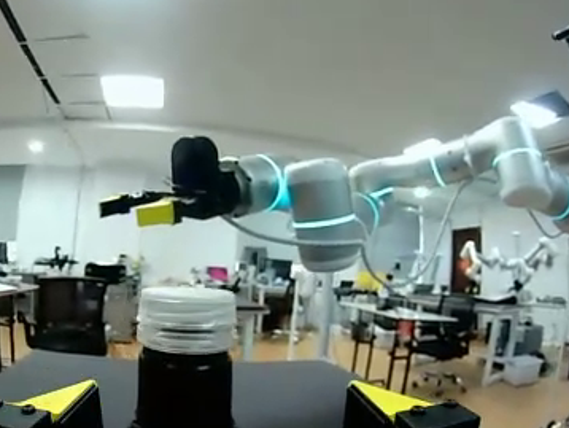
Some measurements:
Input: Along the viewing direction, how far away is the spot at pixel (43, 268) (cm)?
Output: 265 centimeters
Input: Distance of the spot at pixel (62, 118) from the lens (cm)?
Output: 244 centimeters
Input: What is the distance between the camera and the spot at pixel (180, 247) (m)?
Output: 3.76 meters
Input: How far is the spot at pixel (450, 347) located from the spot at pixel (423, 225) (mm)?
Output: 2368 millimeters
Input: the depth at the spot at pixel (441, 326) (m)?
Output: 2.77 meters
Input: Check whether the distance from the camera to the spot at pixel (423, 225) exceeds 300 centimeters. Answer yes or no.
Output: yes
